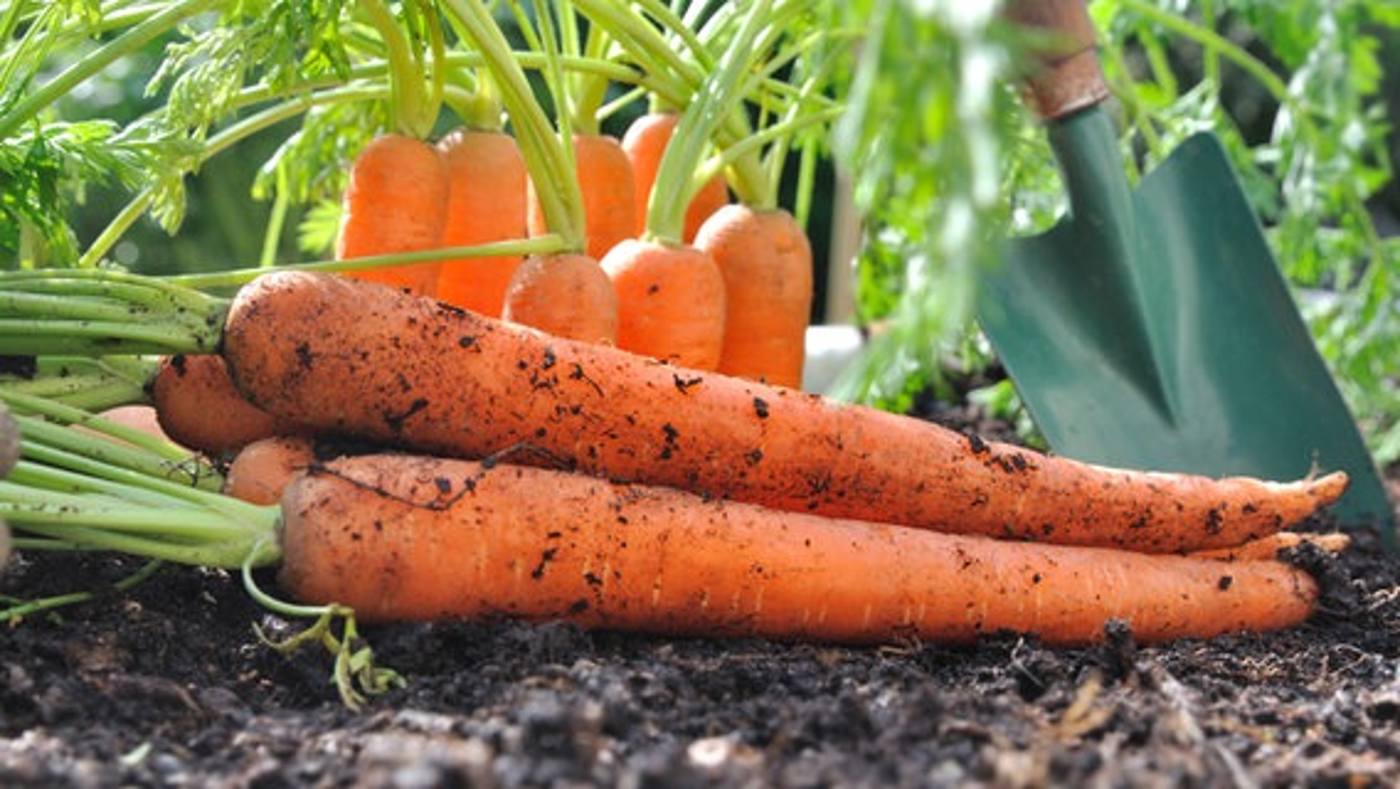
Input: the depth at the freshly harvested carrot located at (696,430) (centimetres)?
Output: 39.6 centimeters
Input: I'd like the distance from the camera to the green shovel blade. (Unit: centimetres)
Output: 49.5 centimeters
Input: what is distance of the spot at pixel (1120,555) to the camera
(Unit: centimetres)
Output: 42.0 centimeters
